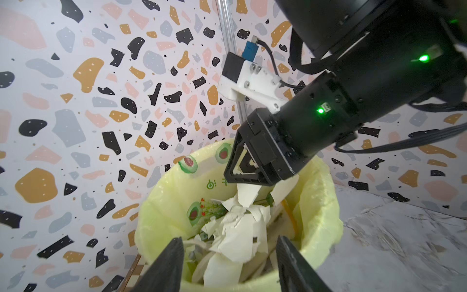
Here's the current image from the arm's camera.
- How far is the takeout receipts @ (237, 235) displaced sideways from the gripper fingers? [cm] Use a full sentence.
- Lining my fingers up with the takeout receipts @ (237, 235) takes a sideways move of 1 centimetre right.
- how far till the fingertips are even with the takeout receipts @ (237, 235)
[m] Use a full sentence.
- Depth-wise, along the approach, the takeout receipts @ (237, 235) lies in front of the fingers by 0.10 metres.
